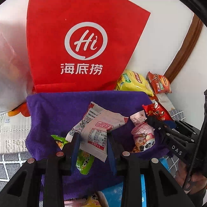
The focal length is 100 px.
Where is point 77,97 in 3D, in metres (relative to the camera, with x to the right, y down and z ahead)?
(-0.062, -0.015, 0.225)

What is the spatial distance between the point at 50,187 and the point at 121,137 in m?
0.201

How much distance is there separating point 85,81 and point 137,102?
0.179 meters

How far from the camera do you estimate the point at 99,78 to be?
0.786 feet

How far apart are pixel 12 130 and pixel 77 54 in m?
0.221

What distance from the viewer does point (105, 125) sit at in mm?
117

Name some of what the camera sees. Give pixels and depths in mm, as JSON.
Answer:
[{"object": "purple cloth", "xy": [55, 111], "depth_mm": 198}, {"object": "green packet", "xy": [83, 160], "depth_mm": 138}, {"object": "red packet", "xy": [156, 111], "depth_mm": 176}, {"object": "white snack packet", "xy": [95, 135], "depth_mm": 109}]

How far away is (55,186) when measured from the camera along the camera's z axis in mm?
35

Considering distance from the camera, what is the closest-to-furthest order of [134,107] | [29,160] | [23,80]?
[29,160] → [23,80] → [134,107]

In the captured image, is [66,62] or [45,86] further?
[45,86]

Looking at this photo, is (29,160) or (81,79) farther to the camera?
(81,79)

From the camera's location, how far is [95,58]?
0.195 m

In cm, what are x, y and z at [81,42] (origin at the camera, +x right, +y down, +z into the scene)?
(-3.7, -11.7, 15.6)

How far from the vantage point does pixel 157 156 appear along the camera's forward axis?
0.178 metres

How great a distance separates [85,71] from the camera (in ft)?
0.696

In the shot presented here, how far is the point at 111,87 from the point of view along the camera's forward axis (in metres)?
0.283

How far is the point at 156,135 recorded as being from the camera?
0.826 feet

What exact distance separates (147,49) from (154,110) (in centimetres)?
32.1
